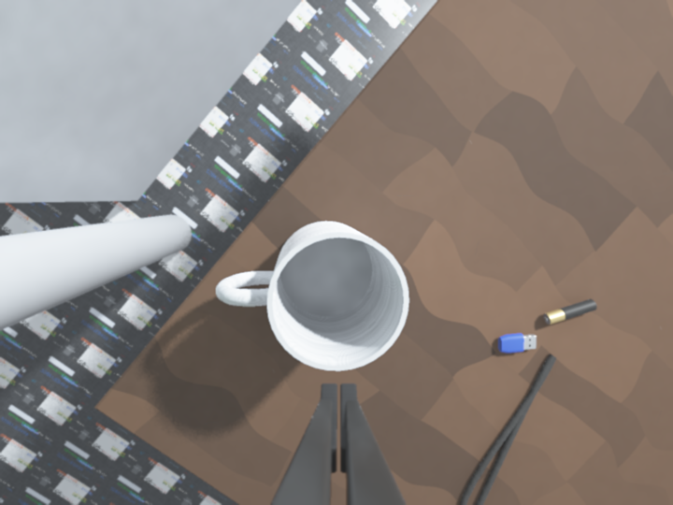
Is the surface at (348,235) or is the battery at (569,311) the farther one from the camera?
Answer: battery at (569,311)
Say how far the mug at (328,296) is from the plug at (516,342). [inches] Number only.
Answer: 7
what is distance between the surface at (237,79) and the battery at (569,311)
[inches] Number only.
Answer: 33
